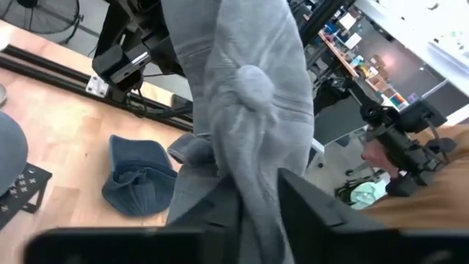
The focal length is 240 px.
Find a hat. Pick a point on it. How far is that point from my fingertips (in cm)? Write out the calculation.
Where the fingertips would meet: pixel (258, 176), depth ≈ 11.0 cm
Hat: pixel (139, 185), depth ≈ 57.3 cm
Forward = object depth - fingertip depth = 57.3 - 11.0 = 46.3 cm
Right of the fingertips ≈ -24.5 cm
Down from the fingertips ≈ 10.5 cm
Total distance = sqrt(forward^2 + right^2 + down^2) = sqrt(46.3^2 + (-24.5)^2 + 10.5^2) = 53.4 cm
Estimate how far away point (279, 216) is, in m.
0.096
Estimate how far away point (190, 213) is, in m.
0.065
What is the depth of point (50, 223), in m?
0.449
